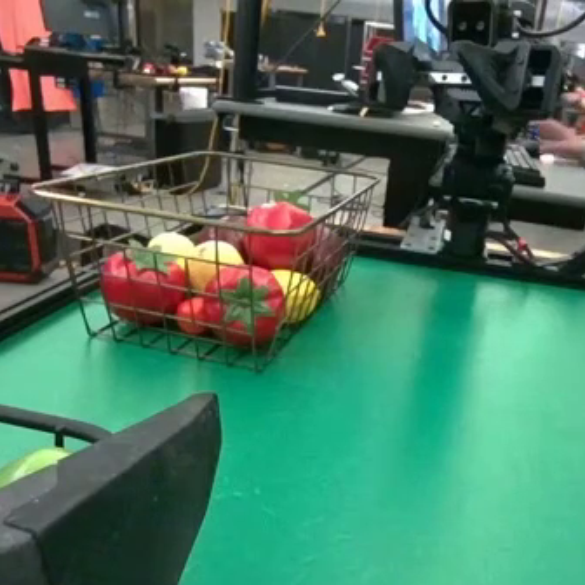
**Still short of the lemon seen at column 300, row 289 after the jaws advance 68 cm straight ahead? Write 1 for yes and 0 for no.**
0

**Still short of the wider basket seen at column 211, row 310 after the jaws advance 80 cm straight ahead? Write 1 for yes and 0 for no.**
0

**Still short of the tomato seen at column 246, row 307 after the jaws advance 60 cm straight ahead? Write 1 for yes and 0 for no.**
0

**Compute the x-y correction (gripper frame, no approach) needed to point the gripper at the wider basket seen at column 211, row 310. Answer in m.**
left: 0.148 m / down: 0.097 m

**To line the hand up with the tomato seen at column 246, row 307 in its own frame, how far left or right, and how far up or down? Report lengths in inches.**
left: 4.6 in / down: 3.6 in

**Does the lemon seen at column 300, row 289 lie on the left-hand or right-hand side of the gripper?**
left

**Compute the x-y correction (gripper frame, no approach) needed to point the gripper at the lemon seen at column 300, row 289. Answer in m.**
left: 0.083 m / down: 0.097 m

